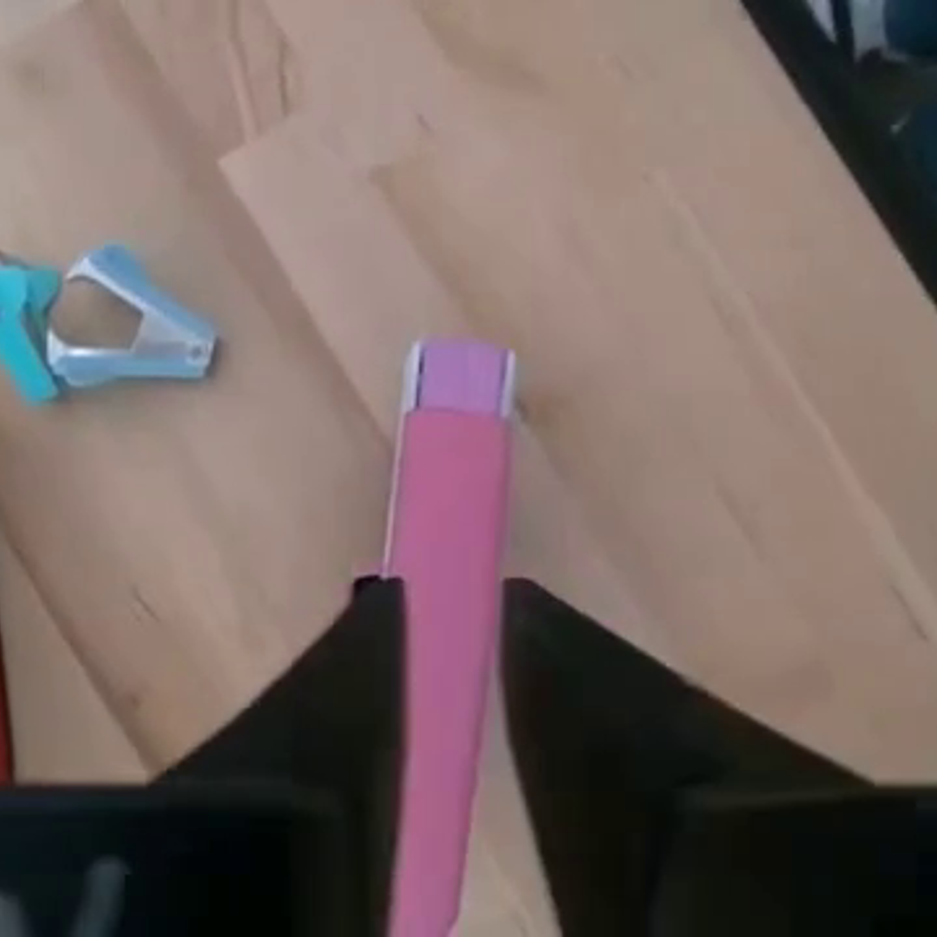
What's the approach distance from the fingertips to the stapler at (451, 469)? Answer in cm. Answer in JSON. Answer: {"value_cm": 14.0}
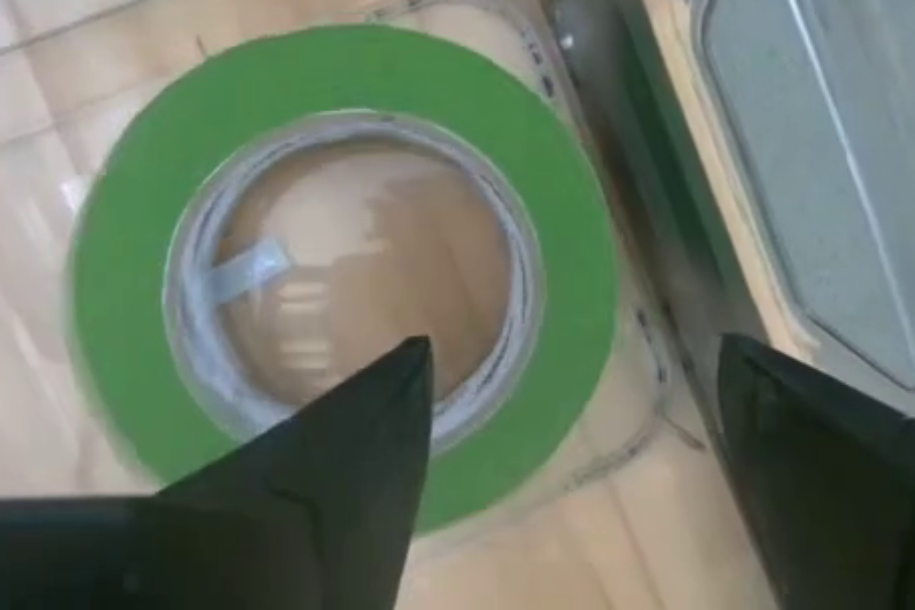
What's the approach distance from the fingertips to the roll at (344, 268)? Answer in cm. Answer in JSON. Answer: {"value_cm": 6.9}
